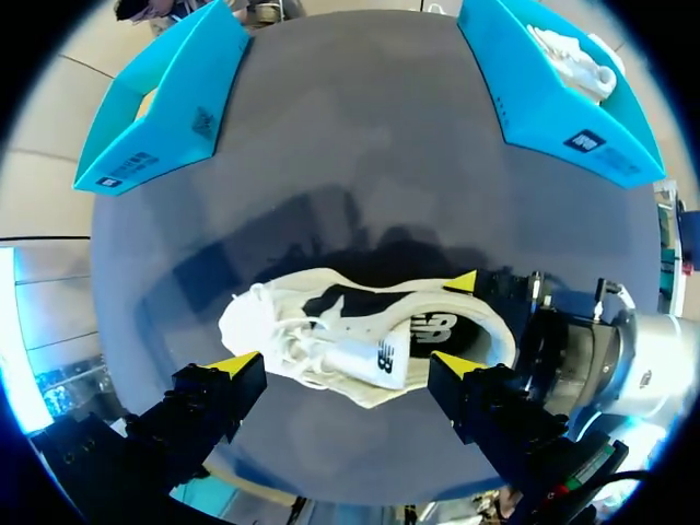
Operator: Estimate the true distance between point column 388, row 72 and point column 212, row 340.
Robot: Approximately 45.9 centimeters
Operator: Please tell me the depth of point column 388, row 72 as seen from the camera.
Robot: Approximately 23.2 centimeters
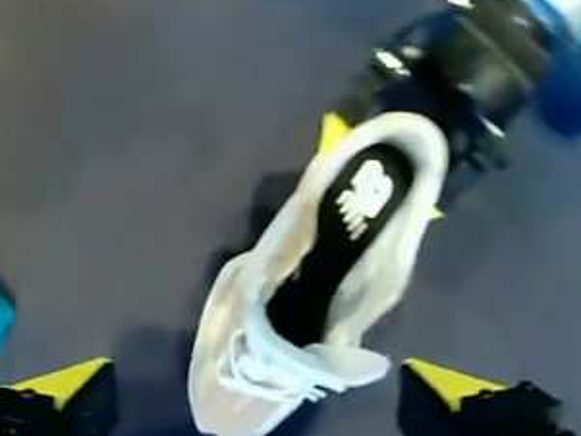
Operator: Estimate the true distance between point column 26, row 178 and point column 27, row 334.
Robot: Approximately 15.4 centimeters
Operator: Please tell me the depth of point column 244, row 182 as seen from the camera.
Robot: Approximately 35.0 centimeters
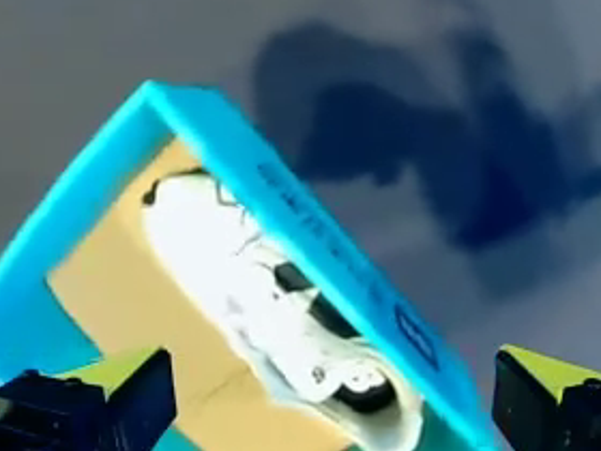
Operator: Estimate the true distance between point column 106, row 48 and point column 426, row 233.
Robot: Approximately 34.4 centimeters
Operator: Please tell me the depth of point column 342, row 114 as seen from the camera.
Robot: Approximately 37.5 centimeters
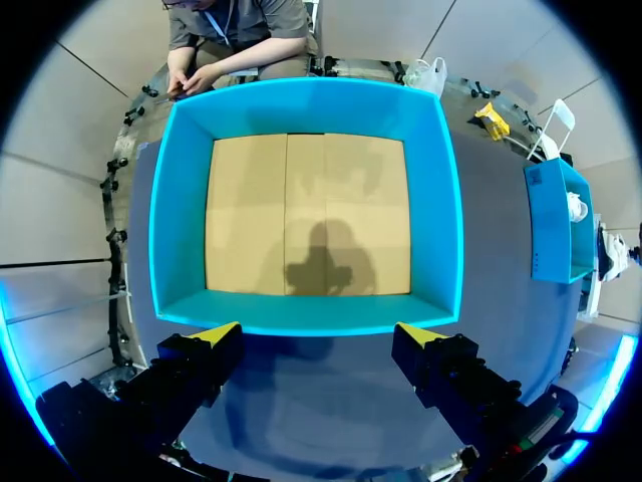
Operator: Estimate the true distance between point column 285, row 351 and point column 283, row 204.
Robot: Approximately 25.5 centimeters
Operator: Please tell me the depth of point column 283, row 204 as seen from the camera.
Robot: Approximately 33.8 centimeters
